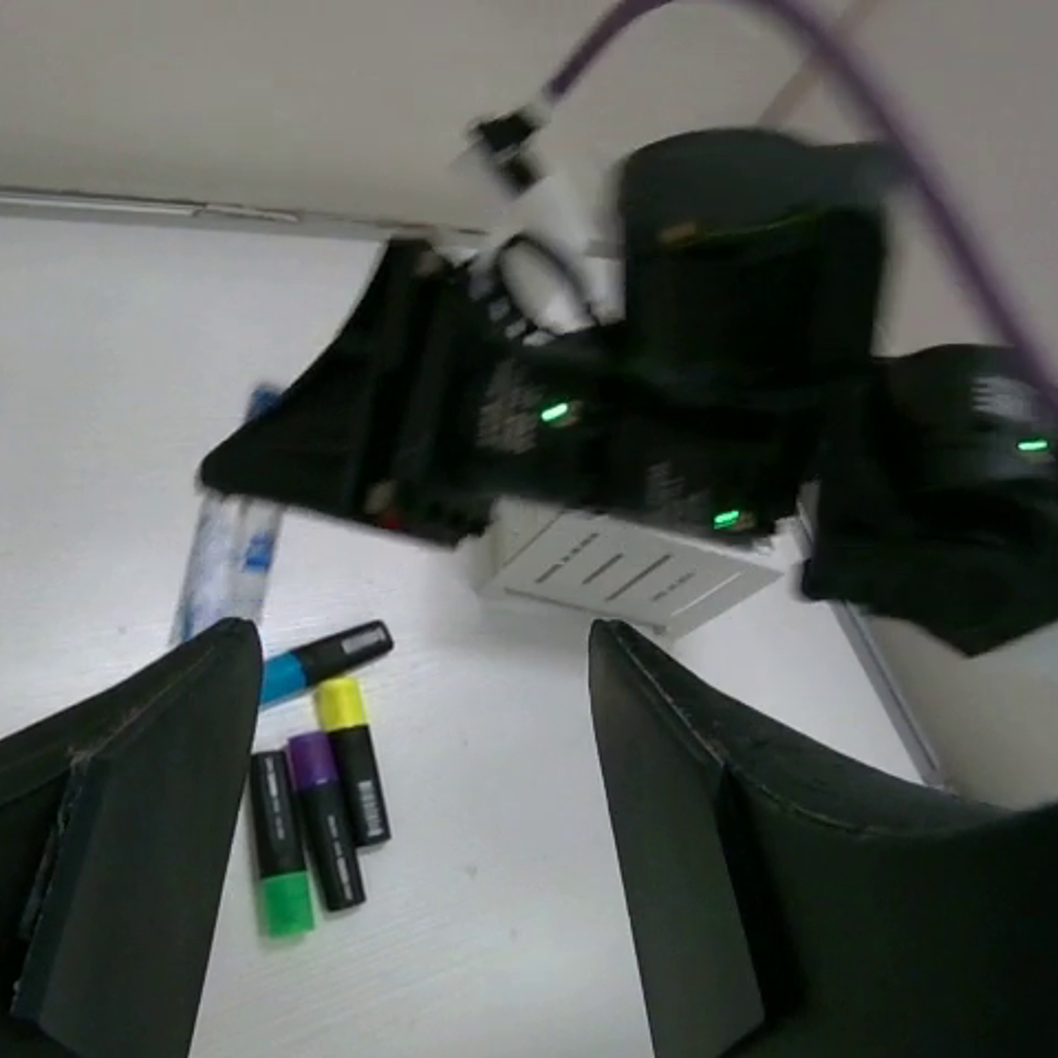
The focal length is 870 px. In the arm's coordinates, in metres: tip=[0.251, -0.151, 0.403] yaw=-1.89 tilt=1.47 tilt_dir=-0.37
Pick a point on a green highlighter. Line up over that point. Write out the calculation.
Green highlighter: pixel (285, 891)
Where the gripper would land: (121, 940)
Gap right in the image ≈ 0.080 m
Gap up in the image ≈ 0.029 m
Image right, in the arm's axes = (cos(yaw), sin(yaw)) = (cos(-1.89), sin(-1.89)) = (-0.314, -0.949)
Image up, in the arm's axes = (-sin(yaw), cos(yaw)) = (0.949, -0.314)
Move = gap right × image right + gap up × image up = 0.080 × (-0.314, -0.949) + 0.029 × (0.949, -0.314) = (0.002, -0.085) m
Target = tip + move = (0.251, -0.151) + (0.002, -0.085) = (0.253, -0.236) m
Distance to move = √(0.002² + (-0.085)²) = 0.085 m
Lined up already (within 0.02 m)? 0.085 ≥ 0.02, so no
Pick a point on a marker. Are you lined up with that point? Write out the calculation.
Marker: pixel (340, 695)
Where the gripper would land: (121, 940)
Gap right in the image ≈ 0.104 m
Gap up in the image ≈ 0.149 m
Image right, in the arm's axes = (cos(yaw), sin(yaw)) = (cos(-1.89), sin(-1.89)) = (-0.314, -0.949)
Image up, in the arm's axes = (-sin(yaw), cos(yaw)) = (0.949, -0.314)
Move = gap right × image right + gap up × image up = 0.104 × (-0.314, -0.949) + 0.149 × (0.949, -0.314) = (0.109, -0.145) m
Target = tip + move = (0.251, -0.151) + (0.109, -0.145) = (0.360, -0.296) m
Distance to move = √(0.109² + (-0.145)²) = 0.181 m
Lined up (within 0.02 m)? 0.181 ≥ 0.02, so no
